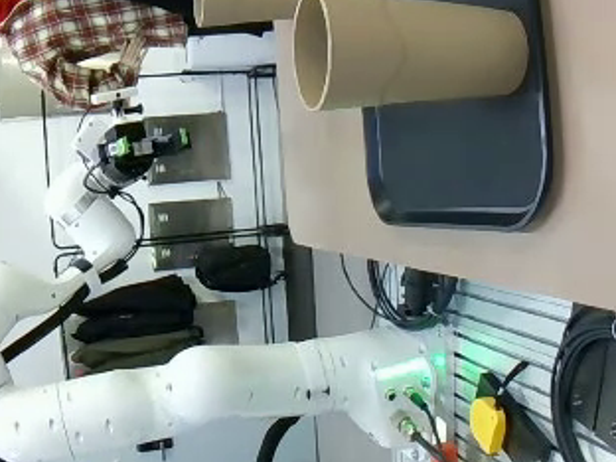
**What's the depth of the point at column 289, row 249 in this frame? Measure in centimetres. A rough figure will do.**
451 cm

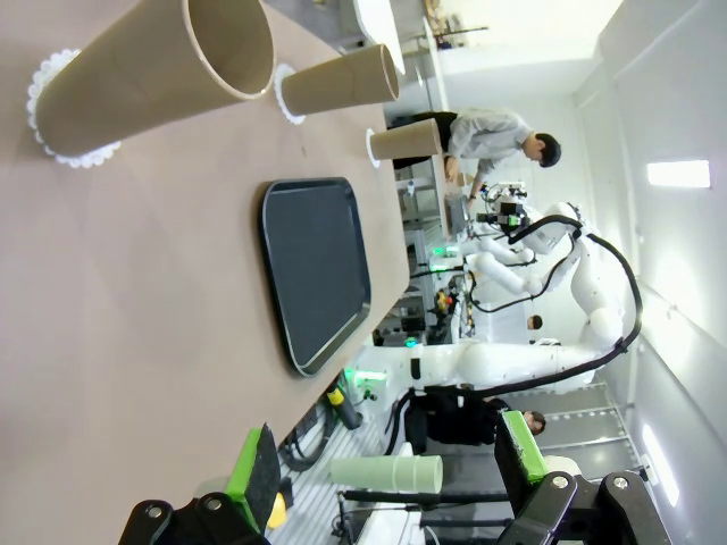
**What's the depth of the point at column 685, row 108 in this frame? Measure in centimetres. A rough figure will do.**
191 cm

